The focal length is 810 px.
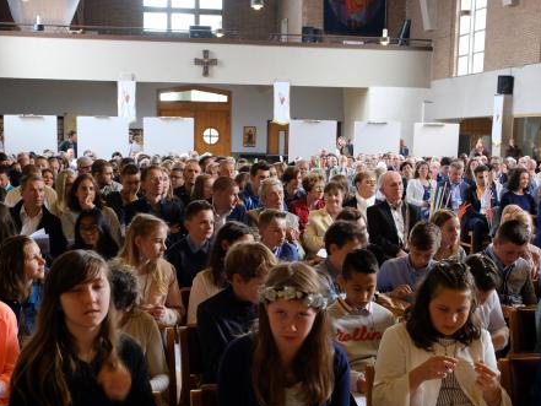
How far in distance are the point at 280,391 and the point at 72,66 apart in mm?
19820

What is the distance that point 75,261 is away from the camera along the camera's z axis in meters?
2.50

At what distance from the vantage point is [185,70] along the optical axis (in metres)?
21.8

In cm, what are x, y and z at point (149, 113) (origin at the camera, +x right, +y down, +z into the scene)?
(-380, -278, 2556)

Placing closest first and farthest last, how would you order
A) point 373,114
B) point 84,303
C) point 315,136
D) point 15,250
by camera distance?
point 84,303
point 15,250
point 315,136
point 373,114

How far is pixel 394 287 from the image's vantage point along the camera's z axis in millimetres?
4615

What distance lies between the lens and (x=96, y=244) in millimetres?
5383

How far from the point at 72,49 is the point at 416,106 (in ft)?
31.0

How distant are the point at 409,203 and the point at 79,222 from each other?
3211mm

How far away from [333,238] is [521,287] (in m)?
1.23

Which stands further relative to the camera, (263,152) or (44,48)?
(263,152)

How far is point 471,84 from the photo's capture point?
20.7 metres

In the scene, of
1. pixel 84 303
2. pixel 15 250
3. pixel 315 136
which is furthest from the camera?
pixel 315 136

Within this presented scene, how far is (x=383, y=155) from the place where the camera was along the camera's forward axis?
17.3 meters

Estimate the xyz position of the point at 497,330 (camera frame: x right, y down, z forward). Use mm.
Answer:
(1084, 611, 3859)

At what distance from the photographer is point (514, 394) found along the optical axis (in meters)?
3.30

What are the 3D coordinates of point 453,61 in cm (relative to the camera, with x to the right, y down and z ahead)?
(485, -372, 2204)

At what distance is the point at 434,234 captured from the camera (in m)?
4.52

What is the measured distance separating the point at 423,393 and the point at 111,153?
49.9ft

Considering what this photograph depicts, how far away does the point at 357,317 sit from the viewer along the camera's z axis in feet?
12.3

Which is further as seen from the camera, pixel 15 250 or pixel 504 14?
pixel 504 14

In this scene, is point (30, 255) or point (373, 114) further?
point (373, 114)

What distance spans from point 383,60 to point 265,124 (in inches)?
192
